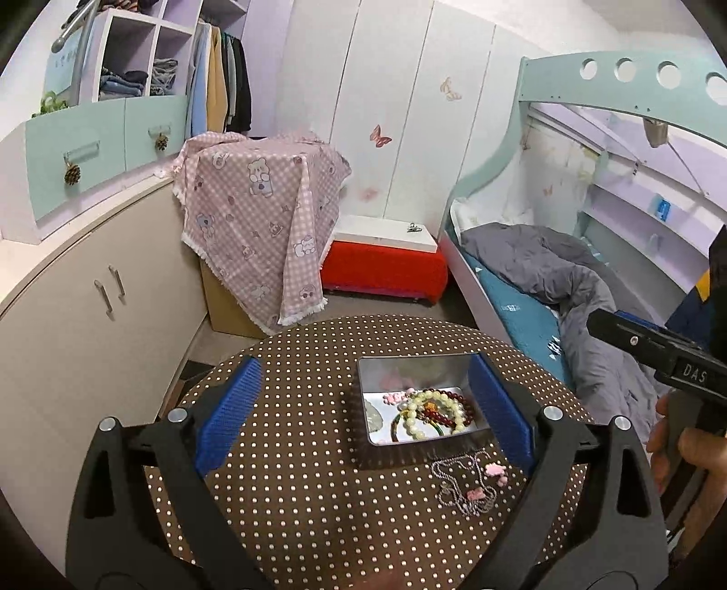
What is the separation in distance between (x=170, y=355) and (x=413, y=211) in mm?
1500

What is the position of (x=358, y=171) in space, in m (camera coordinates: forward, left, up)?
(1.531, 0.039, 0.629)

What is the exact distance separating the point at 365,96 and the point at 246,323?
4.307 ft

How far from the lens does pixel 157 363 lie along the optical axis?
29.62 inches

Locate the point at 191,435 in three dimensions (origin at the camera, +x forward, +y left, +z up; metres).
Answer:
(0.062, 0.051, -0.045)

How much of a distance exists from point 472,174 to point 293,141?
3.478 feet

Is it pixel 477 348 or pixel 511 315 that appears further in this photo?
pixel 511 315

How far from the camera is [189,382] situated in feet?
3.083

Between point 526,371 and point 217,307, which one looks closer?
point 526,371

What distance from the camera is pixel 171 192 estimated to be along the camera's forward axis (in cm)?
73.5

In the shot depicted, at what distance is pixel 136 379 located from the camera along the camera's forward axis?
2.007 feet

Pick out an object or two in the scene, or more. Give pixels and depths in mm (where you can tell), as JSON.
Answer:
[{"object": "grey duvet", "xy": [568, 282], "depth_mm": 950}, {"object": "round brown polka-dot table", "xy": [296, 454], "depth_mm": 224}, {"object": "cream cabinet", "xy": [91, 296]}, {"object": "cream bead bracelet", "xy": [433, 415]}, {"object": "red bench", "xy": [381, 268], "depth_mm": 1477}, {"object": "dark red bead bracelet", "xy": [468, 415]}]

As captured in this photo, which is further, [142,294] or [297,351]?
[142,294]

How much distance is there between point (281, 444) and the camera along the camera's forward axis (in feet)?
0.753

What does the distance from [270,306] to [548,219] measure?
1.888m

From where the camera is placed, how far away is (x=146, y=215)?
628 millimetres

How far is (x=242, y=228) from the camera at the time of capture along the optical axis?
0.911m

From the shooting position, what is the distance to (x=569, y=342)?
30.78 inches
